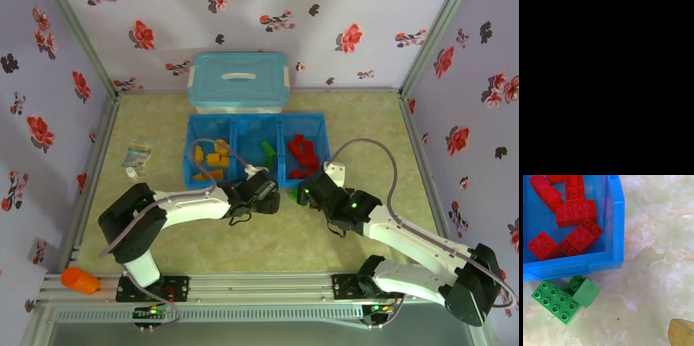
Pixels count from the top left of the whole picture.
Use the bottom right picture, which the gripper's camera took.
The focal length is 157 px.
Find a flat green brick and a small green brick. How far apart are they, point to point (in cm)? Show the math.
Flat green brick: at (555, 301), depth ≈ 20.9 cm
Small green brick: at (583, 291), depth ≈ 20.3 cm
Offset across the image ≈ 4.1 cm
Depth offset = 20.9 - 20.3 = 0.6 cm
Straight-line distance = sqrt(offset across the image^2 + depth offset^2) = sqrt(4.1^2 + 0.6^2) = 4.1 cm
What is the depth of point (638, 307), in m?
0.22
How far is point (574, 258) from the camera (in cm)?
18.6
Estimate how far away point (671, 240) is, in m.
0.24
